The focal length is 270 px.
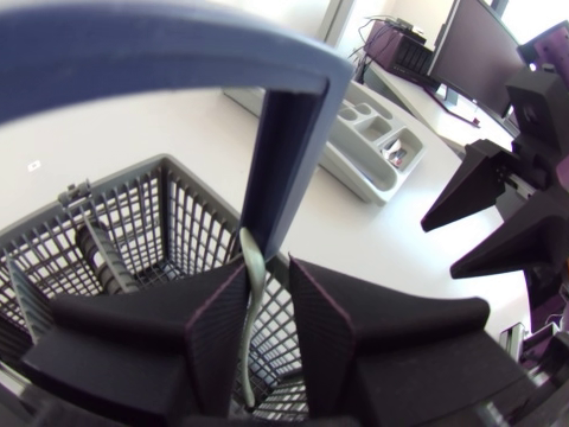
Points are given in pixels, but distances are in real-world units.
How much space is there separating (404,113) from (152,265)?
0.746 metres

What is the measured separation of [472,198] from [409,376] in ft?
0.657

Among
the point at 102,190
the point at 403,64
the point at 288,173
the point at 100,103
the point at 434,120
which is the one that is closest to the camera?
the point at 288,173

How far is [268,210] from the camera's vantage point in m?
0.100

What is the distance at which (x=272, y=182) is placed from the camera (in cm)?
9.1

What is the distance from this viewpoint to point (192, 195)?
16.7 centimetres

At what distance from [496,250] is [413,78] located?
3.996ft

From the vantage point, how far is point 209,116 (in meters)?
0.377

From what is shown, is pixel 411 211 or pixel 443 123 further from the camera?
pixel 443 123

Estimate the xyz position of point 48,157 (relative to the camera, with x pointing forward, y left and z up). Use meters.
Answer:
(0.233, 0.294, 0.064)

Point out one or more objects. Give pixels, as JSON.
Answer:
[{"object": "thin pale cutlery handle", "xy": [256, 292]}]

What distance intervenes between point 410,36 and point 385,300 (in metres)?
1.283

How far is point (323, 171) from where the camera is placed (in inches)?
14.66

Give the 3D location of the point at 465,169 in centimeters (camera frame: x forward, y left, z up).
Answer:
(17.3, -14.2, 3.2)

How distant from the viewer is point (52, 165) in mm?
230

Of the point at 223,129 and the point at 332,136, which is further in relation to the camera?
the point at 332,136

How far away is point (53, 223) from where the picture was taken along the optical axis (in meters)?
0.110

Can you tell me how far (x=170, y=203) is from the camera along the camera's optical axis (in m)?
0.180
